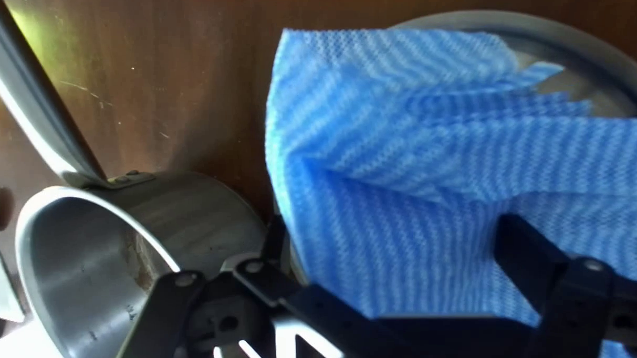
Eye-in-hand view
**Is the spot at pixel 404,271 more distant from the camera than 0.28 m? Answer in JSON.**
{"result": false}

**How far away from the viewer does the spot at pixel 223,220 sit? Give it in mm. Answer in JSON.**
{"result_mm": 215}

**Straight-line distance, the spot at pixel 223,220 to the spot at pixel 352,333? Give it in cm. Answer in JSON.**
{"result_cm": 14.7}

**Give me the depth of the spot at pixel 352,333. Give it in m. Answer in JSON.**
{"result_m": 0.081}

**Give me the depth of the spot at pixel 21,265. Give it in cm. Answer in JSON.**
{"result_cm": 24.0}

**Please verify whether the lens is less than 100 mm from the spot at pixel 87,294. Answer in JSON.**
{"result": false}

